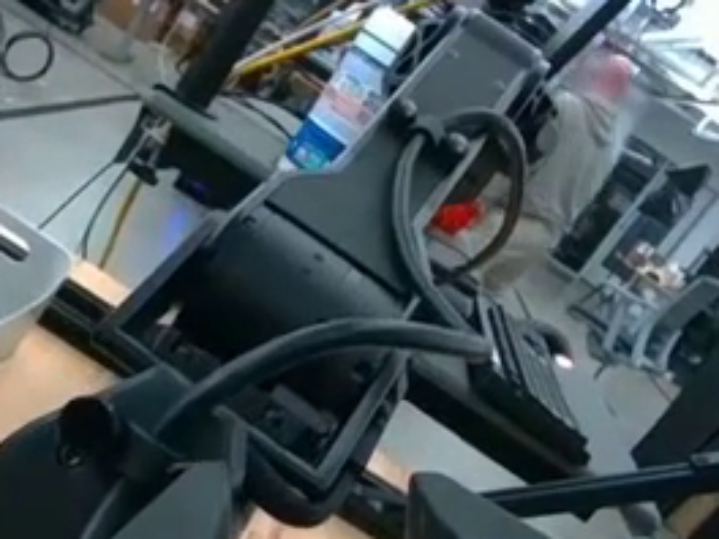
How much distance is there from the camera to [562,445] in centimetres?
102.4

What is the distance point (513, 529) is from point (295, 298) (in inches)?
6.95

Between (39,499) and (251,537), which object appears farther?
(251,537)

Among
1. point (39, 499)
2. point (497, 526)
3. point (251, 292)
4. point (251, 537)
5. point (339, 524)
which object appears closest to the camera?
point (497, 526)

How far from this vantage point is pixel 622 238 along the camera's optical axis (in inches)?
192.61

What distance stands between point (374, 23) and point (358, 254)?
2.396 feet

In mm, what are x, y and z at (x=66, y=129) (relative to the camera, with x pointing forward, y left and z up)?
(4283, 1445, 692)

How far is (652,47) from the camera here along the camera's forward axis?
479.2 cm

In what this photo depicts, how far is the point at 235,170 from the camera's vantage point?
40.56 inches

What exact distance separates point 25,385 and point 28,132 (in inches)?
140.82

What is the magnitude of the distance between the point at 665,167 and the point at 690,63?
1.685ft

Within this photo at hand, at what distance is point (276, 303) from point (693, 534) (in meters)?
0.589

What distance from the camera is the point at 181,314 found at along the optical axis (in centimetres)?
25.9

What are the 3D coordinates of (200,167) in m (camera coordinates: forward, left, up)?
(1.050, 0.191, 0.120)

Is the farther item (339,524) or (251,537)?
(339,524)

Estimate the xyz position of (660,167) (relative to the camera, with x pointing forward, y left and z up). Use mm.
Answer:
(4823, -1526, 511)

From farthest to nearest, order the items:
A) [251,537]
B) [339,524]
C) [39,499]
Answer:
[339,524] → [251,537] → [39,499]

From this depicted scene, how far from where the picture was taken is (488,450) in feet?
3.418

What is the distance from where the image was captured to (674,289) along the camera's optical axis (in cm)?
483.6

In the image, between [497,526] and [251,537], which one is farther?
[251,537]

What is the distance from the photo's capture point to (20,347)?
0.651m

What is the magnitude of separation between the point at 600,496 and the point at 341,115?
1.630 ft

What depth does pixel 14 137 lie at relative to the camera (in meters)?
3.717
